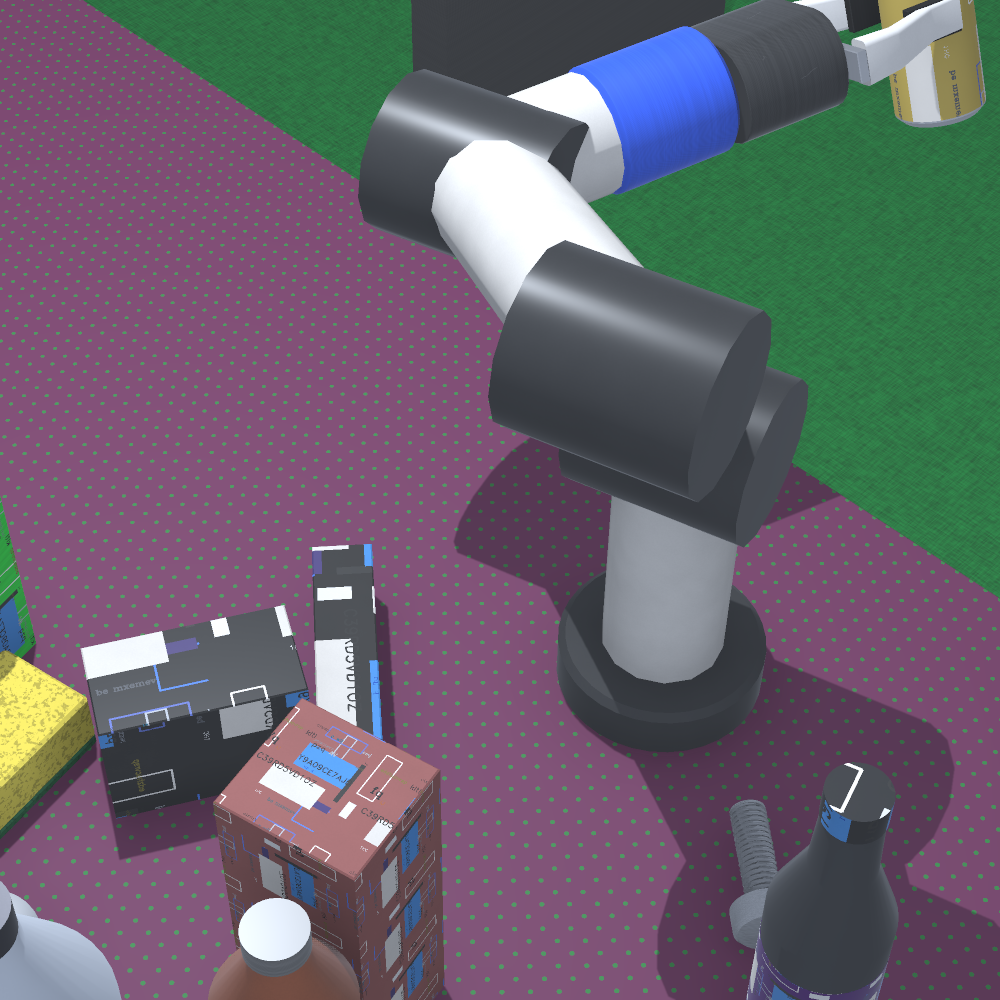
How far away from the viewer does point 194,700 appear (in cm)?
110.8

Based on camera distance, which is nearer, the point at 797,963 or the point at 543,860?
the point at 797,963

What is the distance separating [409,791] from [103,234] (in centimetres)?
66.7

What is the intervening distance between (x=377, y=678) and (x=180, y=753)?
0.373 feet

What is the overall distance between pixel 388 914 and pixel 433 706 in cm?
25.2

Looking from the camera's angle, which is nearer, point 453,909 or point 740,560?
point 453,909

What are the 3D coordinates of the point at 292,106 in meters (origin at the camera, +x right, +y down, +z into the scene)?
(-0.297, -0.563, 3.030)

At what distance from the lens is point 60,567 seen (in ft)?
4.16

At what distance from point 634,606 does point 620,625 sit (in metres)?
0.02

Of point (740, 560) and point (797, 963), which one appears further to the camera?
point (740, 560)

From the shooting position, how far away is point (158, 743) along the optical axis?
1111 millimetres

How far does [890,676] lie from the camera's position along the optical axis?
1.22m

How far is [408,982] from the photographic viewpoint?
3.372 feet

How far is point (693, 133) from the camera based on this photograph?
114.1 centimetres

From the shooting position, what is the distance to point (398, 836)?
3.049ft

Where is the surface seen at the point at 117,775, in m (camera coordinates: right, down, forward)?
(-0.202, 0.146, 1.121)

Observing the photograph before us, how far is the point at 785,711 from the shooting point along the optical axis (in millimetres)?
1202
